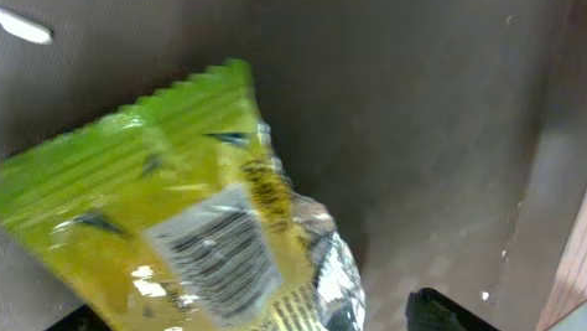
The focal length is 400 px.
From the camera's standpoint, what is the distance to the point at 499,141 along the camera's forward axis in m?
0.142

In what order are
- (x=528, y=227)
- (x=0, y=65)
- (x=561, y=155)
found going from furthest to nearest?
(x=528, y=227) > (x=561, y=155) > (x=0, y=65)

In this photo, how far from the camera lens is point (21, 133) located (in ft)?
0.216

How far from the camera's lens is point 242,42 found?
0.078 m

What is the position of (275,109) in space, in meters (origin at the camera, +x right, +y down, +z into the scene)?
(-0.004, -0.012, 0.090)

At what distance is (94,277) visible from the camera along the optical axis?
66mm

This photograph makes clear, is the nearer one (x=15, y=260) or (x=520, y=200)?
(x=15, y=260)

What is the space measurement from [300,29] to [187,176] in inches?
1.56

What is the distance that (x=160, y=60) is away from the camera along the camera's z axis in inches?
2.84

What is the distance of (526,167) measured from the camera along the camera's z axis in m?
0.159

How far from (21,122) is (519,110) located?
14.2 cm

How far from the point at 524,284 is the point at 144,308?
200mm

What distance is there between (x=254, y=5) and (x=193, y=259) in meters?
0.049

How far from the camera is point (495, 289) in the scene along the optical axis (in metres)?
0.207

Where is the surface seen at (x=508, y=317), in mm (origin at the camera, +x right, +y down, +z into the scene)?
(116, 83, 225)

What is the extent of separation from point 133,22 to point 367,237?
0.314ft

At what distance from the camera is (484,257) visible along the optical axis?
182 mm

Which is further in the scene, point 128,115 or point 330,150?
point 330,150

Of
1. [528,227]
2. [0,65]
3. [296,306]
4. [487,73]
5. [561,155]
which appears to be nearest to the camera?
[0,65]

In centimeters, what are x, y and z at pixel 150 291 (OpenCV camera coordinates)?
(-2.6, 2.3, 7.0)

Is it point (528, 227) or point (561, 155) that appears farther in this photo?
point (528, 227)

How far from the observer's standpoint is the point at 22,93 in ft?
0.208

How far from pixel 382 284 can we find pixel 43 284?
11.3 cm
